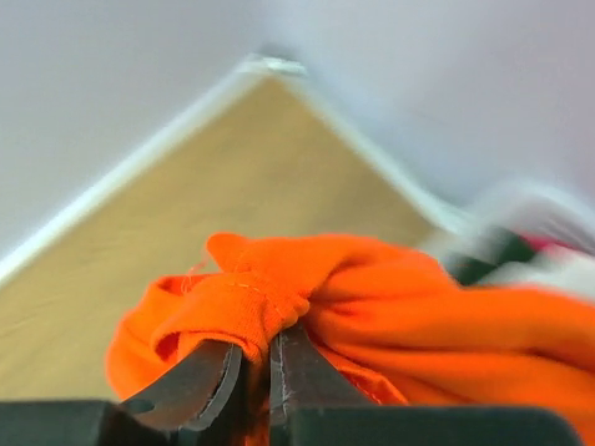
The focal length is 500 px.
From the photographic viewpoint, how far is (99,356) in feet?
1.854

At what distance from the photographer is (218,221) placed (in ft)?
1.987

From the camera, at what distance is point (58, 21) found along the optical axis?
0.469 metres

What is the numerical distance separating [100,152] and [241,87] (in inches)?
8.05

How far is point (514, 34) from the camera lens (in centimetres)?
35.8

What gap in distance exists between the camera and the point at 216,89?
66.1 centimetres

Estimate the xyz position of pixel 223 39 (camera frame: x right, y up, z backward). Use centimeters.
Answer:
(-9.0, 22.4, -61.0)

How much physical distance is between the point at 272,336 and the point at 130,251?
53.9 centimetres

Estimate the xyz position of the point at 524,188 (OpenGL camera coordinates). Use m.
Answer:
(0.204, 0.030, -0.451)

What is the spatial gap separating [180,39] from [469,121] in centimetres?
33.3

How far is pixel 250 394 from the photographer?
0.330 feet

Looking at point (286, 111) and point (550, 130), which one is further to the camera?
point (286, 111)

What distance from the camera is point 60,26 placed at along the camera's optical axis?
0.475m

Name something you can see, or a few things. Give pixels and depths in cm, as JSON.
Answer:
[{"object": "orange t-shirt", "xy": [403, 309], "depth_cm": 16.7}]

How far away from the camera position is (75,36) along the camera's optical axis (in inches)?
19.34

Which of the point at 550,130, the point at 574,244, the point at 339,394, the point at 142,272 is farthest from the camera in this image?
the point at 142,272

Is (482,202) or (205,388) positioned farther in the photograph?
(482,202)

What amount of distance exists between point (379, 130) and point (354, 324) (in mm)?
482
